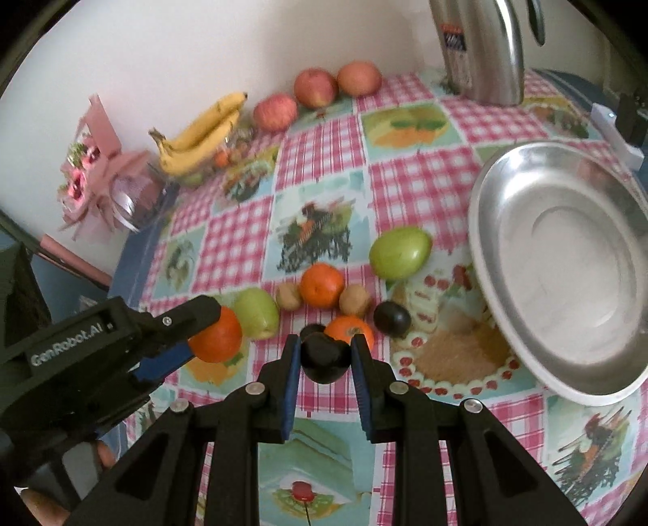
camera range to the dark round plum located at x=324, y=356: 12cm
camera range gap the spot at x=235, y=147 over the spot at x=310, y=258: 13cm
farther from camera (the spot at x=226, y=392 vs the spot at x=198, y=165): The spot at x=198, y=165
